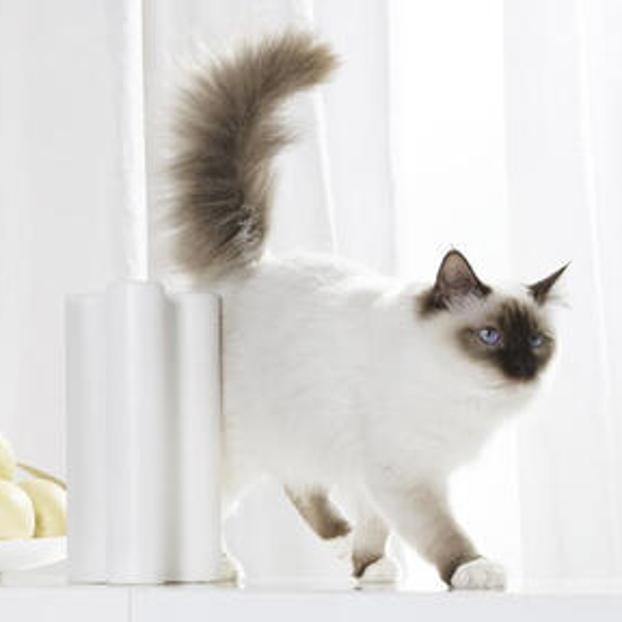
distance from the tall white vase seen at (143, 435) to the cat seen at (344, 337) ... 18 cm
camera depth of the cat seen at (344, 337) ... 154 cm
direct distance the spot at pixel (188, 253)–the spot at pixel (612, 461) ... 59 cm
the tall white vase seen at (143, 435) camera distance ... 149 cm
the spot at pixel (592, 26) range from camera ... 205 cm
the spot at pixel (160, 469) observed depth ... 150 cm
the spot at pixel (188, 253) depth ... 163 cm
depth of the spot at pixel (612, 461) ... 198 cm
